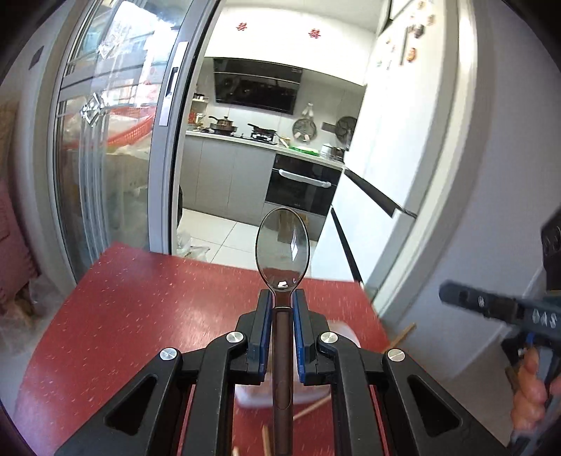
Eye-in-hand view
Prompt: How much larger is the depth of the surface at (246, 173) than that of the spot at pixel (309, 389) in cm? Number only.
Response: 159.2

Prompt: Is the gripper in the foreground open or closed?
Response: Closed

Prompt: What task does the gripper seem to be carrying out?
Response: Moving a held spoon over a table

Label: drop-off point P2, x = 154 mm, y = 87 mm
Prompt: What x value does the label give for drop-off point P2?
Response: The label gives an x value of 154 mm.

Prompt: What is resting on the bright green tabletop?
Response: The tabletop is red, not green.

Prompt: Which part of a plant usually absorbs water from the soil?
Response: The roots

Prompt: Range to the spoon at pixel (282, 241) in cm? Number only.
Response: 13.1

